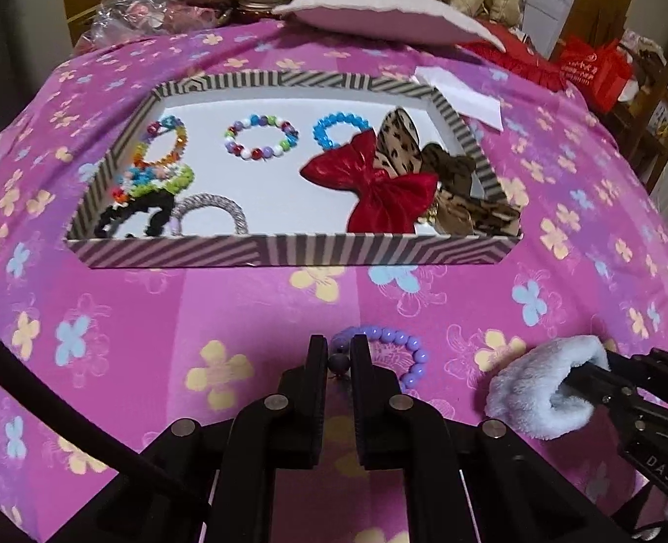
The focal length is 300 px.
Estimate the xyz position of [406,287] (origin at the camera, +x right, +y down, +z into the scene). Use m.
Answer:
(0.049, 0.011, 0.201)

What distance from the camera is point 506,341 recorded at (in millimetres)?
186

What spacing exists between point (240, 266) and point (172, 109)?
9.69 inches

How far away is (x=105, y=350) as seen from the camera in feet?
0.50

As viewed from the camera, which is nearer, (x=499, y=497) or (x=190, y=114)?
(x=499, y=497)

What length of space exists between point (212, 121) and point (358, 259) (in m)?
0.22

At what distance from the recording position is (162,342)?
163 millimetres

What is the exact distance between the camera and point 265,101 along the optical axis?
0.30 meters

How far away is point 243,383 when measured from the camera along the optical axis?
159mm

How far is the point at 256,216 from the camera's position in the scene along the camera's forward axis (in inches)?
8.52

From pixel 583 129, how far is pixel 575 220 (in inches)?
15.99

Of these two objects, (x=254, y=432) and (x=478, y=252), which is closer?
(x=254, y=432)

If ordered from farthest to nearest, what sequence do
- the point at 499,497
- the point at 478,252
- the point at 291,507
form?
1. the point at 478,252
2. the point at 291,507
3. the point at 499,497

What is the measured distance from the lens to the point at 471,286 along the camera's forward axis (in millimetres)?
206

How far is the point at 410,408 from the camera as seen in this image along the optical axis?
0.08m

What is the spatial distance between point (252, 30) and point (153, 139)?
16.07 inches

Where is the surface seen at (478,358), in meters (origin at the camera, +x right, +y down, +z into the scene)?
(0.096, 0.058, 0.179)

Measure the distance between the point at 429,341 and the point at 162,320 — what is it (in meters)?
0.17

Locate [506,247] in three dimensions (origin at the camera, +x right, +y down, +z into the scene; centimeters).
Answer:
(12.5, -1.7, 19.3)

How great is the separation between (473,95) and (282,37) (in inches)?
14.48

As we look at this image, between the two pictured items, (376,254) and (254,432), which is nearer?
(254,432)

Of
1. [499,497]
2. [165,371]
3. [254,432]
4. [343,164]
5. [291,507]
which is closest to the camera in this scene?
[499,497]

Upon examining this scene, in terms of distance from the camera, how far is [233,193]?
0.23 meters
